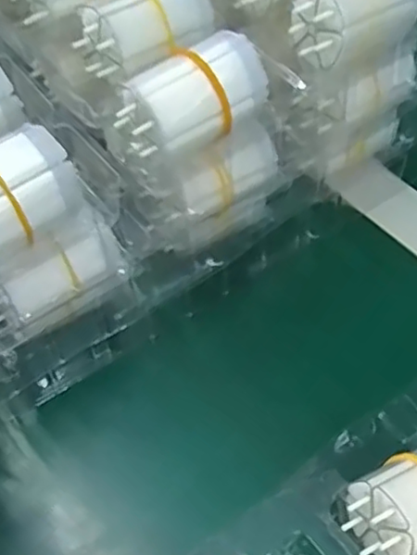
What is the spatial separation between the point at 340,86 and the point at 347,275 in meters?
0.109

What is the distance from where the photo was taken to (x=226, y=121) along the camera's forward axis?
0.933 feet

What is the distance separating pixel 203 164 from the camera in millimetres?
299

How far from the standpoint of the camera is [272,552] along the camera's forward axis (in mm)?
266

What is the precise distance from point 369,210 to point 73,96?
0.596 ft

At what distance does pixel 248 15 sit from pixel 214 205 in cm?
10.9

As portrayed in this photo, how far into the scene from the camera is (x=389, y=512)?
0.242m

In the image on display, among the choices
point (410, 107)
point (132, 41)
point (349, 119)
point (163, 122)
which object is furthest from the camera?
point (410, 107)

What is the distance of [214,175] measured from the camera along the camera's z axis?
1.004ft

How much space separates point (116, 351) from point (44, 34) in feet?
0.534

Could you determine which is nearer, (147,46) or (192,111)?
(192,111)

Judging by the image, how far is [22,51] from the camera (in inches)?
13.51

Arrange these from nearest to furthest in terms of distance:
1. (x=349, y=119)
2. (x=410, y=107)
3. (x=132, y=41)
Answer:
(x=132, y=41) → (x=349, y=119) → (x=410, y=107)

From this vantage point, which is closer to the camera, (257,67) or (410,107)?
(257,67)

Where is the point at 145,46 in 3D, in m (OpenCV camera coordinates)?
(-0.029, -0.104, 0.308)

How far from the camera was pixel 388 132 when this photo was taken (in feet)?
1.246

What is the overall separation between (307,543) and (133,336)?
13.3cm

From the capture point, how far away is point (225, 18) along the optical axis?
1.199ft

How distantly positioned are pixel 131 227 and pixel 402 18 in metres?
0.165

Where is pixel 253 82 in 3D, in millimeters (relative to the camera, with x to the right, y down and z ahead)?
(19, -81, 288)

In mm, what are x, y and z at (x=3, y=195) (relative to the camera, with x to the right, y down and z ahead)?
(-76, -30, 237)

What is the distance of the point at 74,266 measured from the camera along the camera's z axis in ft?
0.911

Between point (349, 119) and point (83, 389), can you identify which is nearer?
point (83, 389)
